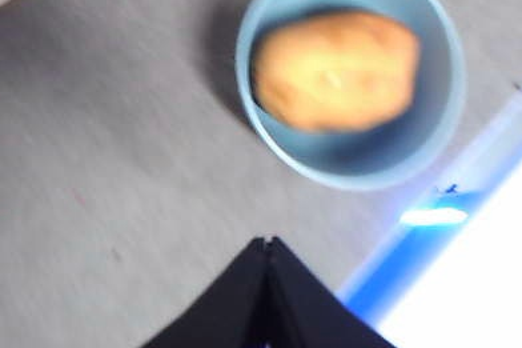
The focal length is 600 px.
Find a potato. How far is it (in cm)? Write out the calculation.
Location: (336, 71)
Edges: (253, 71), (416, 71)
Size in pixels = 416 − 253 = 163 px
True size ≈ 8.7 cm
Distance = focal length × true size / size in pixels = 600 × 8.7 / 163 = 32.0 cm
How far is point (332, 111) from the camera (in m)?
0.306
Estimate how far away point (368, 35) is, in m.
0.305
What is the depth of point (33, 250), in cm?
31.3
